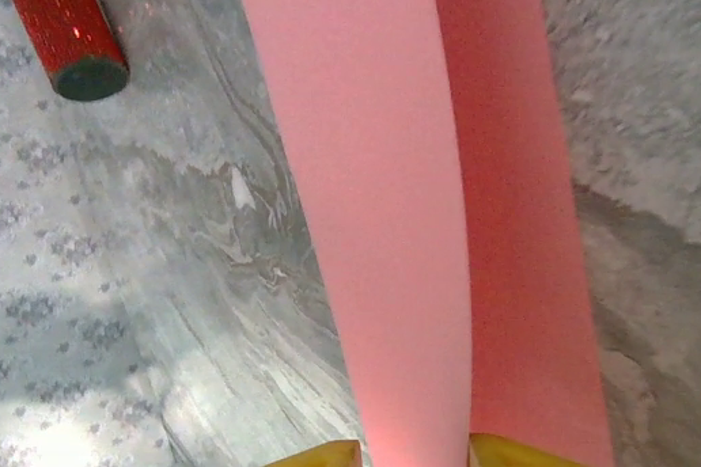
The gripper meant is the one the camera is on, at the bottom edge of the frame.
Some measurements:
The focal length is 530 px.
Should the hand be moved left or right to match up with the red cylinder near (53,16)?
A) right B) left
B) left
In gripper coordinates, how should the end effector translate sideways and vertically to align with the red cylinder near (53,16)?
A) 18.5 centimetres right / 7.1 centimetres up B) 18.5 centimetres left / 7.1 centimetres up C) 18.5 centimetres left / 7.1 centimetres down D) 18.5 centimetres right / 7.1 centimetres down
B) 18.5 centimetres left / 7.1 centimetres up
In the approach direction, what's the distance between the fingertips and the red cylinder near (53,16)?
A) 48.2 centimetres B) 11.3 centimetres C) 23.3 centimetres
C) 23.3 centimetres
